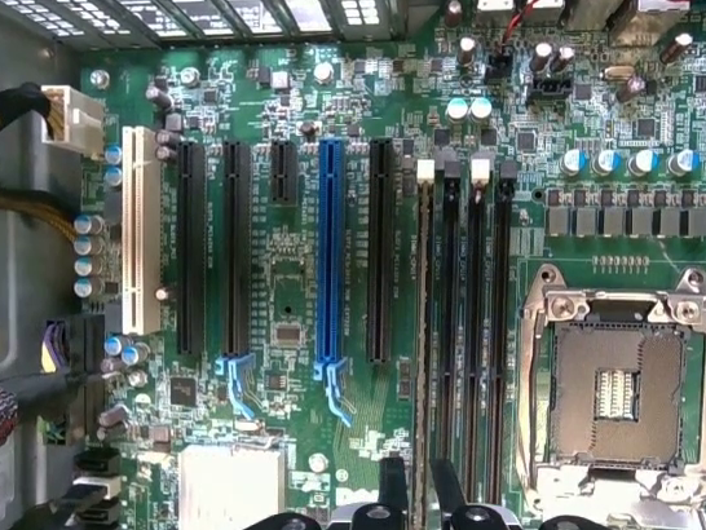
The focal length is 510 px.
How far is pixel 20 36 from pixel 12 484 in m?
0.182

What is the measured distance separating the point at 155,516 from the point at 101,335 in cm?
8.6

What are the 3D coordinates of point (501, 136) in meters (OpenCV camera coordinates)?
(0.060, -0.052, 0.206)

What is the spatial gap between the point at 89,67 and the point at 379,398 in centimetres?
19.4

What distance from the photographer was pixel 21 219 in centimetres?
21.2

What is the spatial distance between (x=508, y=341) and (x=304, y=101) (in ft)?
0.434

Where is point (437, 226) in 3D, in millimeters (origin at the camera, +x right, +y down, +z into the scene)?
(35, -16, 209)

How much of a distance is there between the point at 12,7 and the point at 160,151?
69mm

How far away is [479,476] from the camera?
0.676 feet

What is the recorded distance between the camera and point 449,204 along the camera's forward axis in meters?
0.204

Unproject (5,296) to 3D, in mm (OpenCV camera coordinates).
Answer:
(-137, 13, 205)

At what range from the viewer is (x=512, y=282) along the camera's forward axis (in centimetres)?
20.5

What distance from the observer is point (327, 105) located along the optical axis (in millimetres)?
217

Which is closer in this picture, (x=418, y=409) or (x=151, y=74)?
(x=418, y=409)

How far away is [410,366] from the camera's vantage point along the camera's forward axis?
0.212 metres

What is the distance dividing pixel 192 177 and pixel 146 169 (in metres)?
0.019

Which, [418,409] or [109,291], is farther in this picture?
[109,291]

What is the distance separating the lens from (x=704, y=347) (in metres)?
0.192

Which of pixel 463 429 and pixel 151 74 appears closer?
pixel 463 429

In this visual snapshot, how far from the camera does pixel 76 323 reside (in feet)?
0.714

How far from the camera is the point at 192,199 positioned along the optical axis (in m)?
0.218
